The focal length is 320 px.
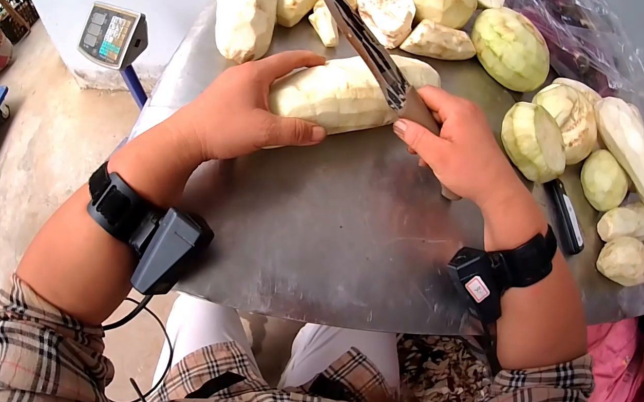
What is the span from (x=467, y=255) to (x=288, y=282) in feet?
0.49

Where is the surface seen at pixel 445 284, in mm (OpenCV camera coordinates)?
(117, 79, 274)

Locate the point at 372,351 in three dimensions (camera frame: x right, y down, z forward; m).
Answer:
(0.090, 0.257, 0.491)

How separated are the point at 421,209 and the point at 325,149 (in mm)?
114

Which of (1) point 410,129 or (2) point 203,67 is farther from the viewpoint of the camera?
(2) point 203,67

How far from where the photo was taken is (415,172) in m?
0.32

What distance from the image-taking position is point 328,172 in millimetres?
301

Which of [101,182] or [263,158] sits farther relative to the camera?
[263,158]

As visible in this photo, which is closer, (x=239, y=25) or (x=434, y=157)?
(x=434, y=157)

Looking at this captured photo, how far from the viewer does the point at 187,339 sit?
47.5 cm

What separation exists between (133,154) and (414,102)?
0.23 m

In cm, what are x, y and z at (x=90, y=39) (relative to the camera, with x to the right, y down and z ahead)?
(-59.7, -42.2, 57.4)

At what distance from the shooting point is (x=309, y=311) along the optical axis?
0.25 metres

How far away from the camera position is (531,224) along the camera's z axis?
0.706 feet

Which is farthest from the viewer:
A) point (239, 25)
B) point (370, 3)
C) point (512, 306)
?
point (370, 3)

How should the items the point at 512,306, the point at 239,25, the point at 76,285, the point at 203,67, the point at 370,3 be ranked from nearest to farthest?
the point at 76,285 < the point at 512,306 < the point at 239,25 < the point at 203,67 < the point at 370,3

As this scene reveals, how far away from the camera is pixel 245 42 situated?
297 mm

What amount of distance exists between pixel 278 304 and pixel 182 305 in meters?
0.41

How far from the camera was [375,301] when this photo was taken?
25.9 cm

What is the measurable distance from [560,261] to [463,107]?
6.26 inches

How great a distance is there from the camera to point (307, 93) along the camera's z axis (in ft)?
0.80

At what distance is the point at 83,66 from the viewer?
1.08 meters

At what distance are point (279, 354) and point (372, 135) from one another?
82.9 cm
